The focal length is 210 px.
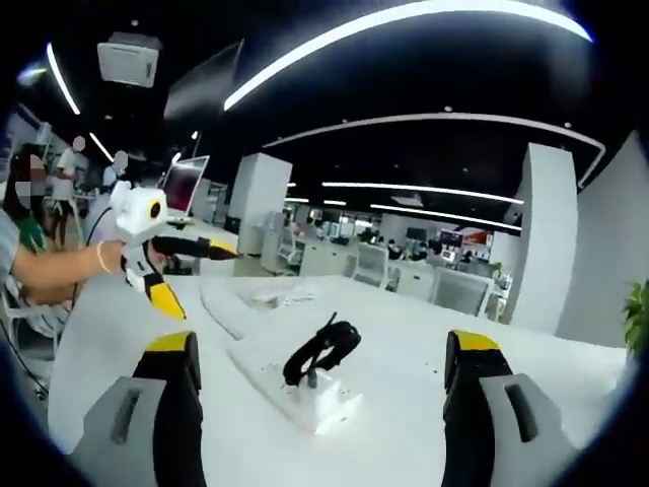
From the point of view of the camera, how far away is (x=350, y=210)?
475.9cm

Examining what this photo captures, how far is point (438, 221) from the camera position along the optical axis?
4.41 m

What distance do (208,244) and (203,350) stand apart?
0.604ft

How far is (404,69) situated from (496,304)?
8.546 ft

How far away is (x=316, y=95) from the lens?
2.42 m

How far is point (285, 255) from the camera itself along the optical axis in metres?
3.37

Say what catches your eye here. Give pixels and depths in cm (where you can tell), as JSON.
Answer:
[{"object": "person", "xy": [41, 264]}, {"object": "cable", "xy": [322, 350]}, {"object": "strip", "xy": [266, 367], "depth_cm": 26.9}, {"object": "monitor", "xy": [183, 187], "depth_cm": 70.6}]

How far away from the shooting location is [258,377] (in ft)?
0.82

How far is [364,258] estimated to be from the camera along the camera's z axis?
8.206ft

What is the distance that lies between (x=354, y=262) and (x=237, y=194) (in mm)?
3268

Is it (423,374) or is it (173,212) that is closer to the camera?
(423,374)

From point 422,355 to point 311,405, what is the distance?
1.045 ft

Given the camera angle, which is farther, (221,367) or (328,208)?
(328,208)

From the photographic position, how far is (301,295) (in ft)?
2.13

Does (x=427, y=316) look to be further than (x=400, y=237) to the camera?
No

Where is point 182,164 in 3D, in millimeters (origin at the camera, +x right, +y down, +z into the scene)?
(-630, -350, 765)

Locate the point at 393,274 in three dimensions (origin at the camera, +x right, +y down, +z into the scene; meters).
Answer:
(0.801, 0.354, 2.319)

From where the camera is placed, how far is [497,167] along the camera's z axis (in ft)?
8.13
